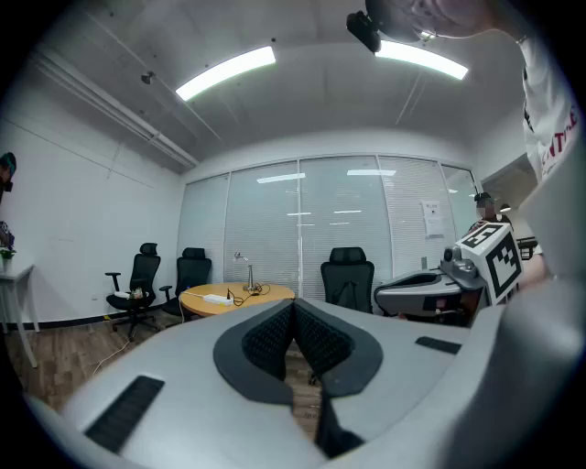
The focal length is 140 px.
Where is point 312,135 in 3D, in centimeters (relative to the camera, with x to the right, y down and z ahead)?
(31.8, -146.6, 182.7)

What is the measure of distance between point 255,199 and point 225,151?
1230 mm

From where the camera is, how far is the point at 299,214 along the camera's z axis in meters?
1.689

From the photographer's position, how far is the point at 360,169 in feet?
5.302

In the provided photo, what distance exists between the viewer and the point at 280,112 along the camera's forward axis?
6.653 feet

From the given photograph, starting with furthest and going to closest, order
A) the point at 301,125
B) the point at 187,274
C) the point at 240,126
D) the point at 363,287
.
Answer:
the point at 240,126
the point at 301,125
the point at 187,274
the point at 363,287

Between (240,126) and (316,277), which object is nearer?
(316,277)

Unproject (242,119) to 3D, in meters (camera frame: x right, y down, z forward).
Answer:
(-0.968, -2.203, 2.176)

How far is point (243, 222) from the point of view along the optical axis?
72.63 inches

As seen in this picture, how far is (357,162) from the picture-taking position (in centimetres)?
163.6

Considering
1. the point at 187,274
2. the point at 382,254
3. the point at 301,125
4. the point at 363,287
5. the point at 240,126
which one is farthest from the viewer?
the point at 240,126

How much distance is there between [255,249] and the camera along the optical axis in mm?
1745

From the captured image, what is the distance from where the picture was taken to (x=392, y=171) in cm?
151.7

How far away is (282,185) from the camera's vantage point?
5.907ft

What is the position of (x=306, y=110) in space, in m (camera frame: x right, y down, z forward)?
(0.253, -2.105, 1.925)

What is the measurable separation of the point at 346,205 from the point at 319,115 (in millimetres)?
1635

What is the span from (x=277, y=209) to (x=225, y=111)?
2257 mm

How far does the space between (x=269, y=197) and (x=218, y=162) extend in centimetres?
130.2

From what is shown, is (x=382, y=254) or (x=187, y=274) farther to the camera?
(x=187, y=274)

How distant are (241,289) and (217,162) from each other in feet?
7.092

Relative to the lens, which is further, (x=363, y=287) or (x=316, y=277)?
(x=316, y=277)

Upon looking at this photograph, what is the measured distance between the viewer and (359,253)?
49.38 inches

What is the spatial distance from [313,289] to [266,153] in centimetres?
203.0
